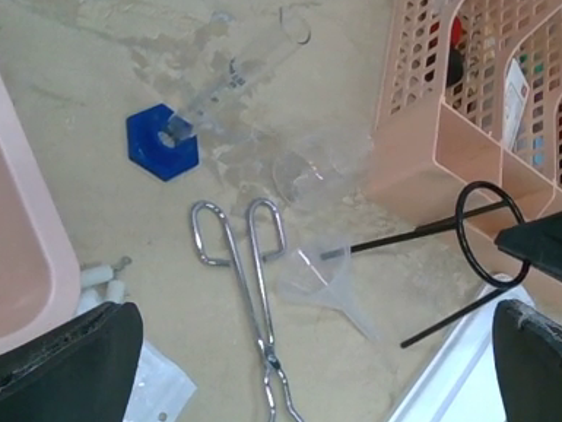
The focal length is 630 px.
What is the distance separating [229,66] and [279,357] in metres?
0.230

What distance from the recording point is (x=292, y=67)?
0.556 metres

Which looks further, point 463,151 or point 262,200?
point 463,151

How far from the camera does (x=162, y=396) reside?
0.404 metres

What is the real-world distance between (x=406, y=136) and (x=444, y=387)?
0.717ft

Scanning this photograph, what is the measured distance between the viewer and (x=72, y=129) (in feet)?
1.397

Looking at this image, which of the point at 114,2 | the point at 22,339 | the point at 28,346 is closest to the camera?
the point at 28,346

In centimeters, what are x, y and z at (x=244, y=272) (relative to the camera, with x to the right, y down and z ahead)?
(-2.5, 4.5, 46.6)

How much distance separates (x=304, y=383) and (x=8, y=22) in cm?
31.9

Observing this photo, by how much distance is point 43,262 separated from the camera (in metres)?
0.249

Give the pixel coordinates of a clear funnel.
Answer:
(332, 276)

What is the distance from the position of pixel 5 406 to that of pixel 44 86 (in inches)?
14.39

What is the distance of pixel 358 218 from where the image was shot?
547 mm

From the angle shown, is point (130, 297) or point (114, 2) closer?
point (130, 297)

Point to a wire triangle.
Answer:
[101, 279]

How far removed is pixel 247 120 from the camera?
0.510 metres

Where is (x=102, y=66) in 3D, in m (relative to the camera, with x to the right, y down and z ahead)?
(-0.122, -0.101, 0.451)

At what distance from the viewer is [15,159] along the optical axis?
251 mm

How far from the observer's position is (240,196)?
0.485 m
